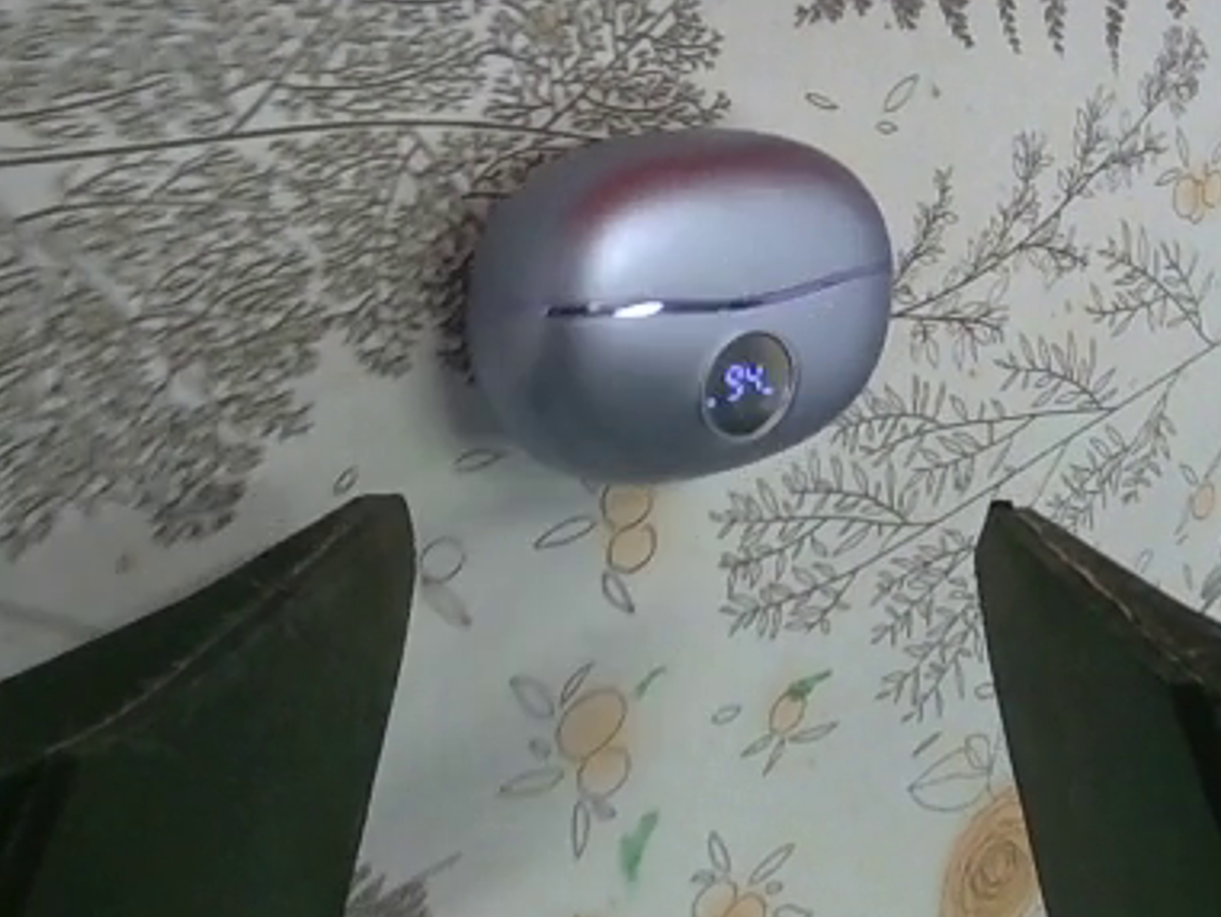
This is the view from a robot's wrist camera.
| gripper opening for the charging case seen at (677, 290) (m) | 0.06 |
